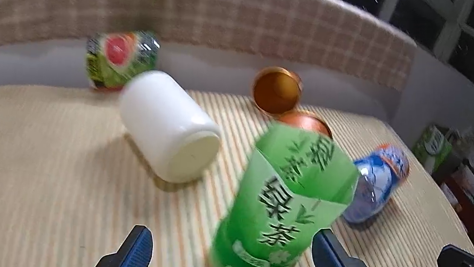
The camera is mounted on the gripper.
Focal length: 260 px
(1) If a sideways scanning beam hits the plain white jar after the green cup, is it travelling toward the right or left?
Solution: Left.
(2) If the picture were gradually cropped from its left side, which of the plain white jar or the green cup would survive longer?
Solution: The green cup.
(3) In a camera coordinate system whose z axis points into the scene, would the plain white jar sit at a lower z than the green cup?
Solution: No.
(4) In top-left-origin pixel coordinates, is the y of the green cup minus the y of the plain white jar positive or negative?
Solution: Positive.
